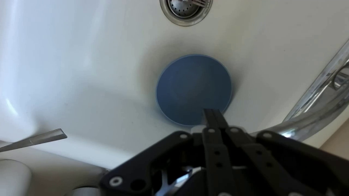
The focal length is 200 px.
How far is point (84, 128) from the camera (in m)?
0.346
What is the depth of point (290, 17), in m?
0.394
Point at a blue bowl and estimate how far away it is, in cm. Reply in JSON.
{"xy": [194, 88], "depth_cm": 49.1}
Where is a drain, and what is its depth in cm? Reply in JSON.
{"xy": [183, 10], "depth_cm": 43.7}
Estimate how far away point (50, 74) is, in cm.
36.0
